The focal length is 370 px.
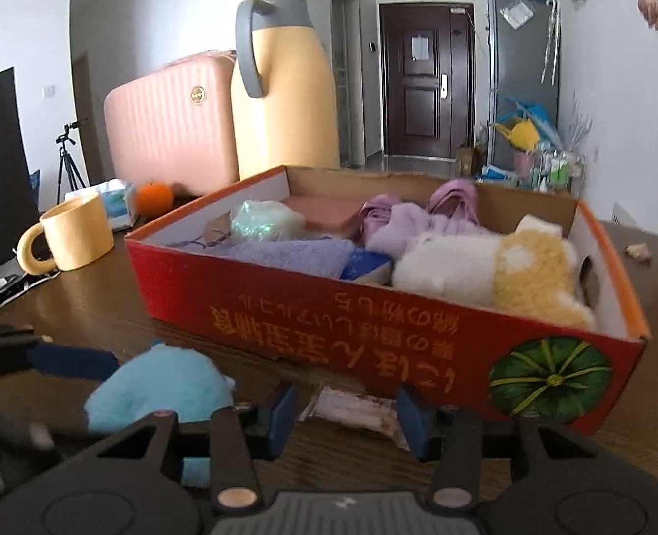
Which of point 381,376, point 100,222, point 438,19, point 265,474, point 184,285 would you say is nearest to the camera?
point 265,474

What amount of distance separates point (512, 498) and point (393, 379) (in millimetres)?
136

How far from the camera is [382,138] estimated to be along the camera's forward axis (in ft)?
15.053

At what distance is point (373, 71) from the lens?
4.067 metres

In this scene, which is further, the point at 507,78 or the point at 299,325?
the point at 507,78

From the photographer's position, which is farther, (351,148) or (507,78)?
(351,148)

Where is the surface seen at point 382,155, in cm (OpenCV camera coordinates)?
(68.1, -147.2, 461.8)

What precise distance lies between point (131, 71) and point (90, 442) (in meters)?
4.195

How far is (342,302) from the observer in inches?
6.81

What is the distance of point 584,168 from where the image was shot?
5.069ft

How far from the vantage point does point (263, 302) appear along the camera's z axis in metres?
0.199

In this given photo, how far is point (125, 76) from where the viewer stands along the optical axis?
311.6 centimetres

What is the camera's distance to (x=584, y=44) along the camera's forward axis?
1.384 m

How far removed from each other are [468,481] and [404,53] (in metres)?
4.877

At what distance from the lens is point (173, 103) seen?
504mm

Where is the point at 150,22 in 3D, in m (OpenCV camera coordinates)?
(-1.778, -2.476, 2.710)

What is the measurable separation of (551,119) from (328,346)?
2972 millimetres

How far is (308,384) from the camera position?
0.204 metres

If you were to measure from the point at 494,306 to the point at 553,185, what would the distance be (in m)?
1.810

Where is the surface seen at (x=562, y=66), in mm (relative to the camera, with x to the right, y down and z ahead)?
(1666, -1540, 1980)

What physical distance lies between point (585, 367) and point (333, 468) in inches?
4.92

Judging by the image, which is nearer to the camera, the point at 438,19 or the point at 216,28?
the point at 216,28

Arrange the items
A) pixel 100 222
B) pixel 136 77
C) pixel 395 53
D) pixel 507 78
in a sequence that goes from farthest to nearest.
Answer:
pixel 395 53 → pixel 136 77 → pixel 507 78 → pixel 100 222
